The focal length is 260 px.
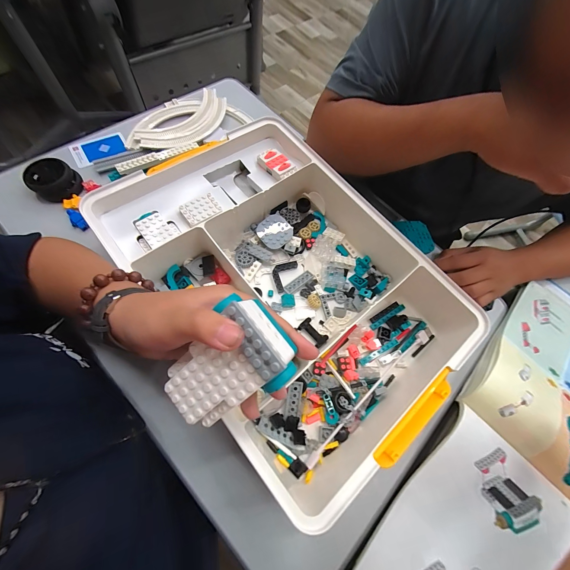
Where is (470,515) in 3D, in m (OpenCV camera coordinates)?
(0.209, 0.260, 0.295)

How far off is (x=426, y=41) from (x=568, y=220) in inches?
16.06

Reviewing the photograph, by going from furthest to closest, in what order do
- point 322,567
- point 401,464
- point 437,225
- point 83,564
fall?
point 437,225 → point 401,464 → point 322,567 → point 83,564

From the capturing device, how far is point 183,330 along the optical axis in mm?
143

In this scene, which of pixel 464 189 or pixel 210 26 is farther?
pixel 210 26

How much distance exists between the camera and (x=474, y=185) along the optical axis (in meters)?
0.451

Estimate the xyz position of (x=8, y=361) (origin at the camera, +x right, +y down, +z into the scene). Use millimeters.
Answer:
(-203, 56, 192)

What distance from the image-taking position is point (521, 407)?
1.076ft

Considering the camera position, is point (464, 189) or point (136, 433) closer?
point (136, 433)

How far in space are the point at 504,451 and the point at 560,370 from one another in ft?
0.551

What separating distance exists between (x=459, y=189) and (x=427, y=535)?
50.6 cm

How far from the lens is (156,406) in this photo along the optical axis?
1.016ft

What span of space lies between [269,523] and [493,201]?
23.55 inches

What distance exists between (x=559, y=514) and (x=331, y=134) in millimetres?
550

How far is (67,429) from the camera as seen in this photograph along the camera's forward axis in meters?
0.195

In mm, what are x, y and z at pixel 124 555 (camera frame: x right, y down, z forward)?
(-103, 173, 168)

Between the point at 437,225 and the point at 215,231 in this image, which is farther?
the point at 437,225

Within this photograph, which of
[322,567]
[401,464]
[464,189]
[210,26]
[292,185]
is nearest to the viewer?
[322,567]

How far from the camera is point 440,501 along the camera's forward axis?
29.8 centimetres

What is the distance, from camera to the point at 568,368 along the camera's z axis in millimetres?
381

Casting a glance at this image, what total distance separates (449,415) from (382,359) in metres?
0.114

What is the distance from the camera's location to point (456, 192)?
0.476m

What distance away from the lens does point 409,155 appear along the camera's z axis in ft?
1.170
